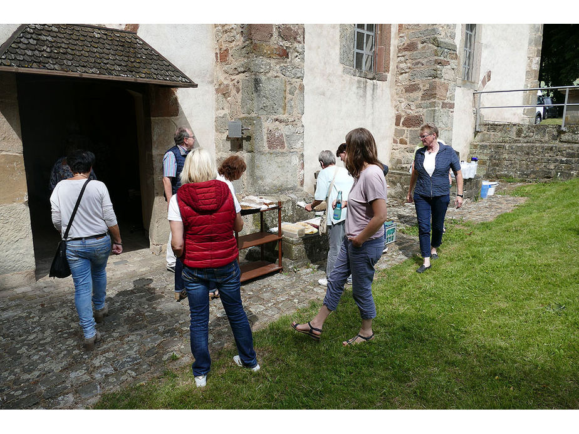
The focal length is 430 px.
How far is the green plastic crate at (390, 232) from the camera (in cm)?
669.1
